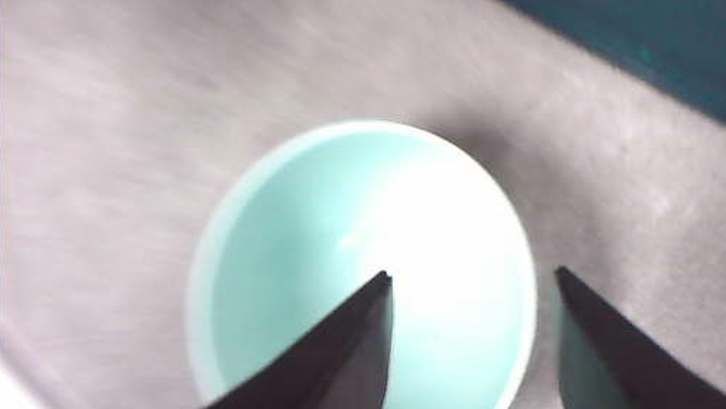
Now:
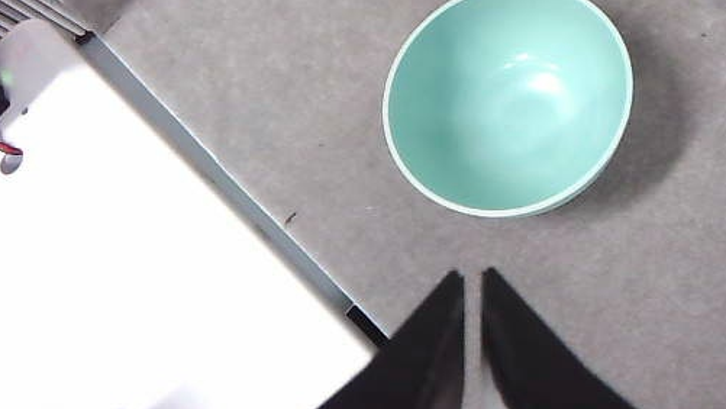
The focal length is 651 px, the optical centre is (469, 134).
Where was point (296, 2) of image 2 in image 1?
[88, 113]
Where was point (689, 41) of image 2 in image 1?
[606, 158]
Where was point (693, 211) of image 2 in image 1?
hidden
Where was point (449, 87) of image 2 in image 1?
[295, 256]
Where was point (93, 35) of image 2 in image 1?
out of view
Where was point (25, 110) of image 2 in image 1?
out of view
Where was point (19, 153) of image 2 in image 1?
out of view
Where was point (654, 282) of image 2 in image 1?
out of view
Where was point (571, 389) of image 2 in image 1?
on the gripper
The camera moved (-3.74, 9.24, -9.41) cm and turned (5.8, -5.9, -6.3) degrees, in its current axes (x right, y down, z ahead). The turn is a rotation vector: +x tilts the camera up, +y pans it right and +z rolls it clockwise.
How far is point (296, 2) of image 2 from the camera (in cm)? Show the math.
Same point in image 1: (88, 113)
Lens distortion: small
Corrected for the turn = (88, 113) rotated by (-5.8, 5.9, 6.3) degrees = (174, 142)
Disparity in y = 142 − 2 = 140 px
Pixels from centre = 142 − 134 = 8 px
Depth = (focal length × move down − pixels from centre × move ahead) / disparity = (651 × 9.24 − 8 × (-9.41)) / 140 = (6015.24 − (-75.28)) / 140 = 6090.52 / 140 = 43.5 cm
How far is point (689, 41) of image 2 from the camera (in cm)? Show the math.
Same point in image 1: (606, 158)
Lens distortion: small
Corrected for the turn = (606, 158) rotated by (-5.8, 5.9, 6.3) degrees = (672, 245)
Disparity in y = 245 − 41 = 204 px
Pixels from centre = 245 − 134 = 111 px
Depth = (focal length × move down − pixels from centre × move ahead) / disparity = (651 × 9.24 − 111 × (-9.41)) / 204 = (6015.24 − (-1044.51)) / 204 = 7059.75 / 204 = 34.6 cm
